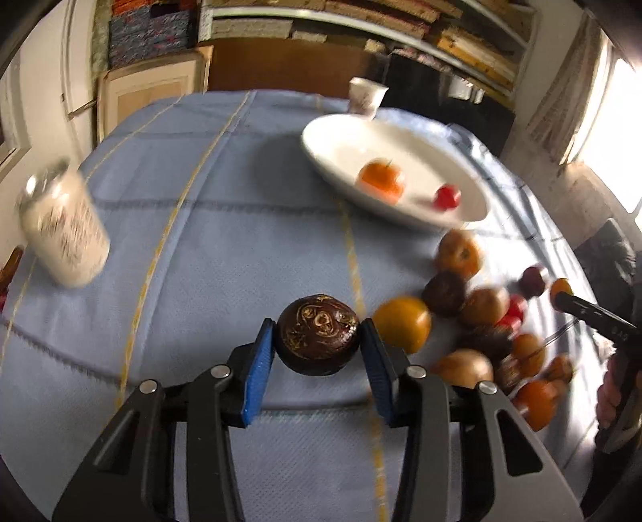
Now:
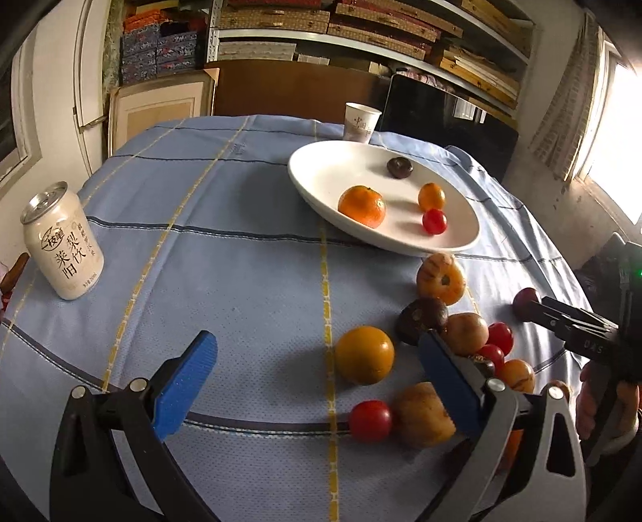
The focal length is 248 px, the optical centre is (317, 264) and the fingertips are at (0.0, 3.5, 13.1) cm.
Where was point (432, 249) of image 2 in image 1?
[448, 225]
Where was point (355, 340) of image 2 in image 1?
[394, 312]
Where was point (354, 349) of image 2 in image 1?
[395, 321]
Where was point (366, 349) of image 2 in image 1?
[407, 321]
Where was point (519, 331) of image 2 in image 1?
[528, 306]
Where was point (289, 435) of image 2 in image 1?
[332, 414]
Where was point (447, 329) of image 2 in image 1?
[472, 301]
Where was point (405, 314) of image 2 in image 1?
[430, 287]
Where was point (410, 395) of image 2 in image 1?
[447, 364]
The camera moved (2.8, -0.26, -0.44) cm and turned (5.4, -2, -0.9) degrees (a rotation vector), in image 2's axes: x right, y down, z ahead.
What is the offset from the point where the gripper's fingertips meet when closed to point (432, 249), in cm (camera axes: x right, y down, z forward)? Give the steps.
In image 1: (448, 225)
Lens distortion: too large to triangulate
Estimated depth ≈ 20.1 cm
Right of the camera ≈ 10.1 cm
Down from the camera ≈ -1.4 cm
Offset = (right, down, depth) - fingertips = (10.1, -1.4, 20.1) - (0.0, 3.5, 13.1) = (10.1, -4.9, 7.0) cm
Between the fingers? no
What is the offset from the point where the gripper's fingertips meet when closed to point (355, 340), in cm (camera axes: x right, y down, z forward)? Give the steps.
In image 1: (394, 312)
Lens distortion: small
With the camera's turn undone = (394, 312) rotated by (-5.4, 2, 0.9) degrees = (405, 339)
Disparity in x = 405 - 355 = 50 px
Pixels from centre = 405 - 317 = 88 px
Depth = (focal length × move right - pixels from centre × move ahead) / disparity = (248 × 2.8 - 88 × (-0.44)) / 50 = (694.4 - (-38.72)) / 50 = 733.12 / 50 = 14.7 cm
Right of the camera ≈ 2.3 cm
Down from the camera ≈ 4.7 cm
Offset = (right, down, depth) - fingertips = (2.3, 4.7, 14.7) - (0.0, 3.5, 13.1) = (2.3, 1.2, 1.6) cm
Between the fingers? maybe
